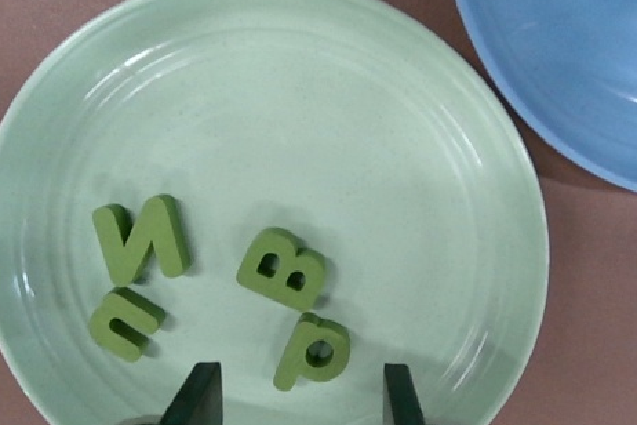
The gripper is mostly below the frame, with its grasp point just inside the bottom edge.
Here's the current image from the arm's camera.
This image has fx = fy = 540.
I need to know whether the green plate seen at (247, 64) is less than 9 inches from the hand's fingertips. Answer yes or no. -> yes
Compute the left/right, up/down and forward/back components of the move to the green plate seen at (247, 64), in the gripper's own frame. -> left by 0.8 inches, then up by 4.4 inches, then forward by 1.3 inches
